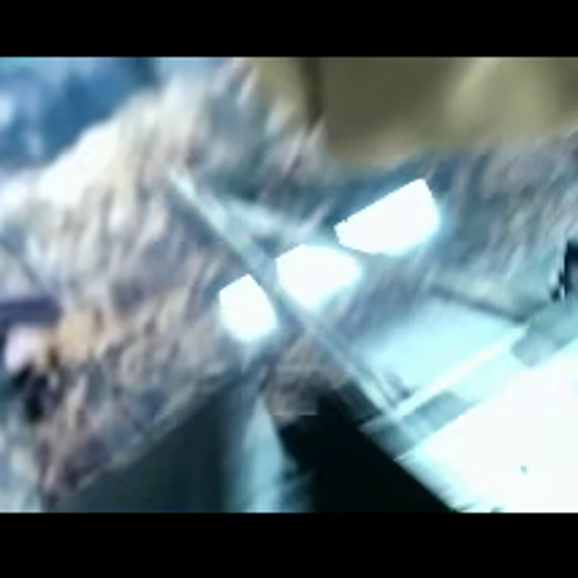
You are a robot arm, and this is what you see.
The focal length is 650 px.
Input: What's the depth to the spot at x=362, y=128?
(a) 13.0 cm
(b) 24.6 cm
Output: (b) 24.6 cm
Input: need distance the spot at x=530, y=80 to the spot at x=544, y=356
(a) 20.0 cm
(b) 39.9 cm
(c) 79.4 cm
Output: (a) 20.0 cm
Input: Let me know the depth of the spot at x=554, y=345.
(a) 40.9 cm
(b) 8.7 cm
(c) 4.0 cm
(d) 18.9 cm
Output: (a) 40.9 cm
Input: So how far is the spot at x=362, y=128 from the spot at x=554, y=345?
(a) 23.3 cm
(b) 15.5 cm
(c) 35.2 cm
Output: (a) 23.3 cm
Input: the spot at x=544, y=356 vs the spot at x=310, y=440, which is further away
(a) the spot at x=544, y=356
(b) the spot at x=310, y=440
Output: (a) the spot at x=544, y=356
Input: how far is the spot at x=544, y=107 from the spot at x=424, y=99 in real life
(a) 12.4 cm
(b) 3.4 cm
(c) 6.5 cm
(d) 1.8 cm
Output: (c) 6.5 cm
